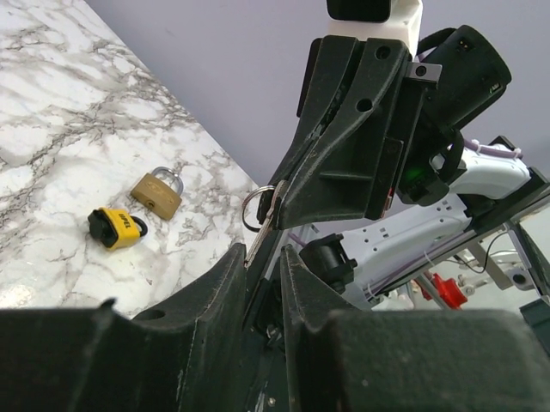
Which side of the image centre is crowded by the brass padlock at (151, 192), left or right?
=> left
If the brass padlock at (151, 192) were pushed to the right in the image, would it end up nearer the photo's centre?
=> yes
